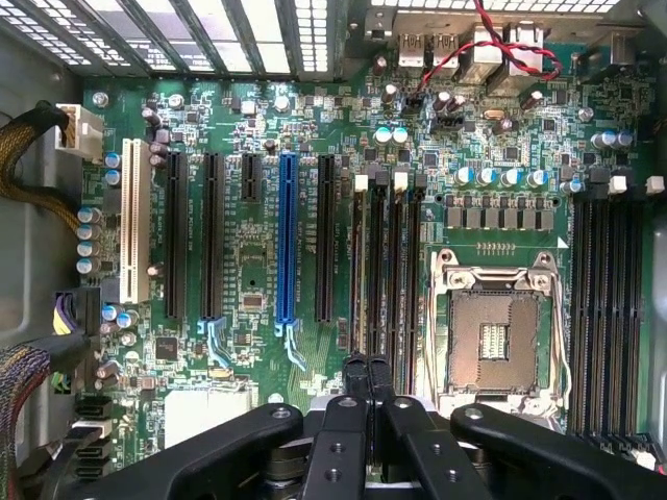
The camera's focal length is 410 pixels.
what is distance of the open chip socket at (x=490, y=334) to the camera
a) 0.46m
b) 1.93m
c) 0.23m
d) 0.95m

c) 0.23m

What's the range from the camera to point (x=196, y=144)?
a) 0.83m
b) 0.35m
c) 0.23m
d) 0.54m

c) 0.23m

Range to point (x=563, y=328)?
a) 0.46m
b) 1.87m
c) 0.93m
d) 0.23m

d) 0.23m

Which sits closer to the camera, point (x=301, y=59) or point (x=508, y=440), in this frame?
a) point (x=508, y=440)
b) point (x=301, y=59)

a) point (x=508, y=440)

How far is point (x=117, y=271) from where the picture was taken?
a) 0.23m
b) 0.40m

a) 0.23m

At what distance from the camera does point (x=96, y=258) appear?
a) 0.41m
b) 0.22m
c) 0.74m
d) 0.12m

b) 0.22m

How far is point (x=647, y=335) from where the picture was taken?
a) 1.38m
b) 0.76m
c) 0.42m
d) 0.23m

d) 0.23m

